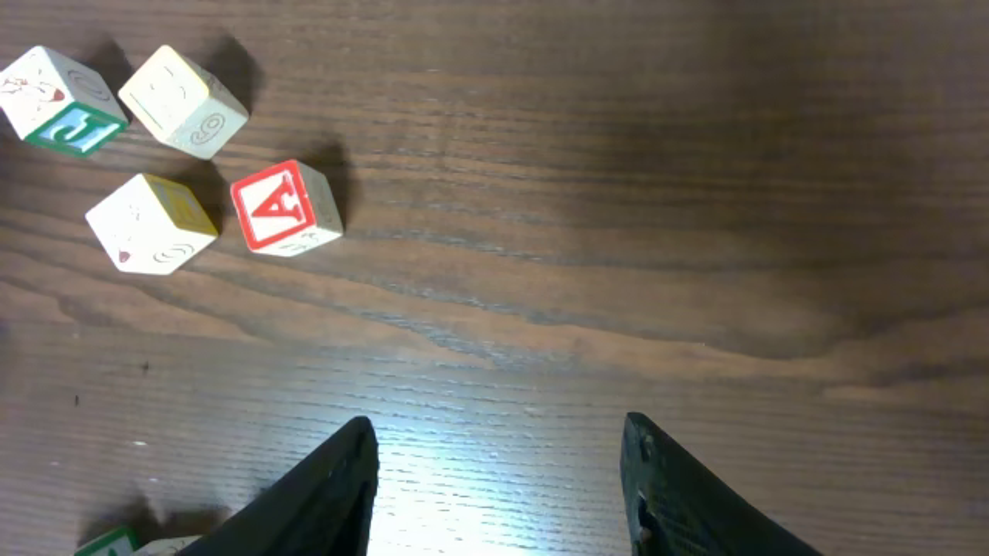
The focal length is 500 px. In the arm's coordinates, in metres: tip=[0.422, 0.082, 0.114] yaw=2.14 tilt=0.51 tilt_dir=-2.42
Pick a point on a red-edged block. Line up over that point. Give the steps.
Red-edged block: at (283, 198)
Going straight down, the gripper lands at: (514, 379)
Error right in the picture ≈ -0.090 m
Error up in the picture ≈ 0.072 m
Picture right, in the arm's axes = (cos(yaw), sin(yaw)) = (cos(2.14), sin(2.14)) = (-0.539, 0.842)
Picture up, in the arm's axes = (-sin(yaw), cos(yaw)) = (-0.842, -0.539)
Move = error right × picture right + error up × picture up = -0.090 × (-0.539, 0.842) + 0.072 × (-0.842, -0.539) = (-0.012, -0.115) m
Target = tip + move = (0.422, 0.082) + (-0.012, -0.115) = (0.410, -0.033) m
Length of the move = √((-0.012)² + (-0.115)²) = 0.116 m
Already lined up (within 0.02 m)? 0.116 ≥ 0.02, so no
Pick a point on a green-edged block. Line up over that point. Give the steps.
Green-edged block: at (78, 132)
Going straight down, the gripper lands at: (514, 379)
Error right in the picture ≈ -0.196 m
Error up in the picture ≈ 0.108 m
Picture right, in the arm's axes = (cos(yaw), sin(yaw)) = (cos(2.14), sin(2.14)) = (-0.539, 0.842)
Picture up, in the arm's axes = (-sin(yaw), cos(yaw)) = (-0.842, -0.539)
Move = error right × picture right + error up × picture up = -0.196 × (-0.539, 0.842) + 0.108 × (-0.842, -0.539) = (0.015, -0.223) m
Target = tip + move = (0.422, 0.082) + (0.015, -0.223) = (0.437, -0.141) m
Length of the move = √(0.015² + (-0.223)²) = 0.224 m
Already lined up (within 0.02 m)? 0.224 ≥ 0.02, so no
